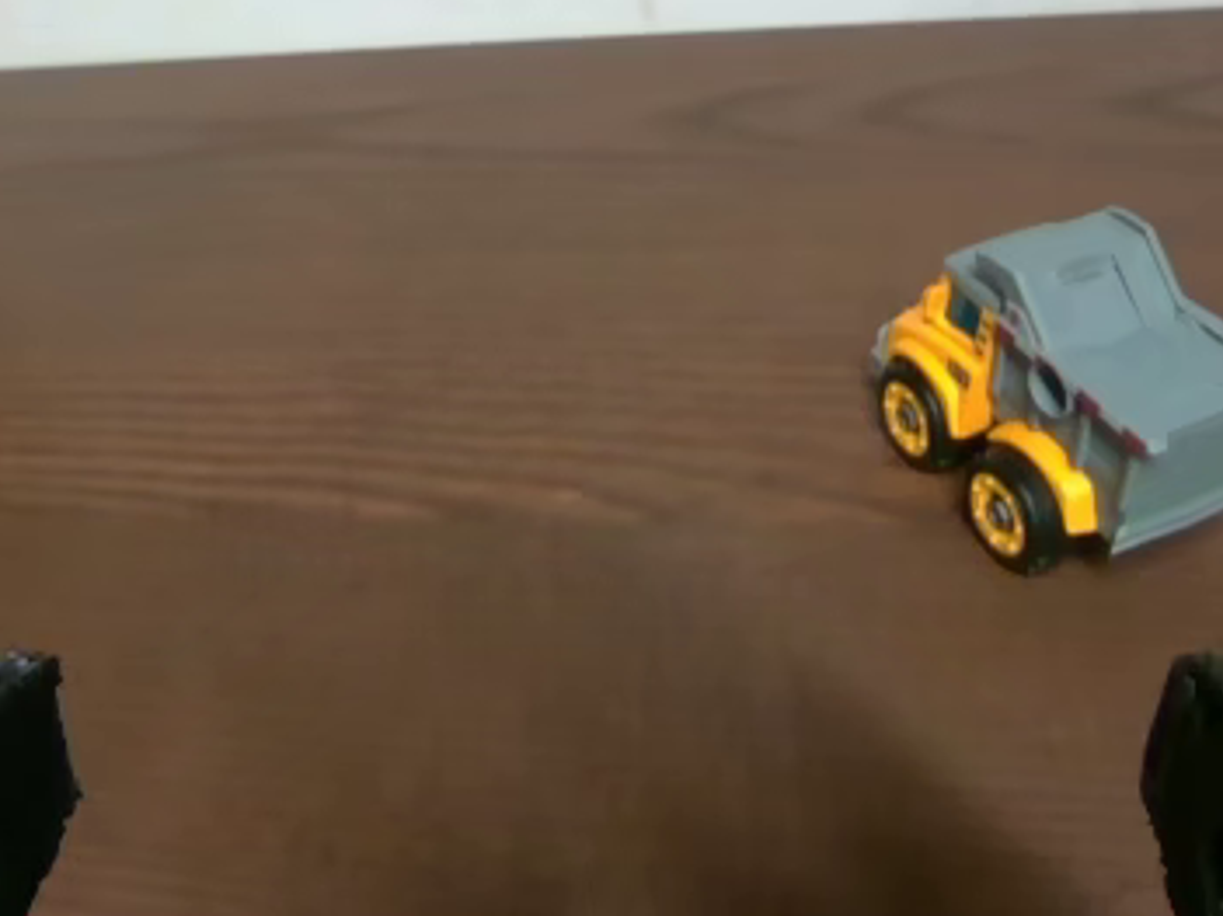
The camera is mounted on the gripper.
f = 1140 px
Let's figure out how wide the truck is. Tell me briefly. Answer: About 8.8 centimetres.
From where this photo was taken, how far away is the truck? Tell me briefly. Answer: It's 26.5 centimetres away.
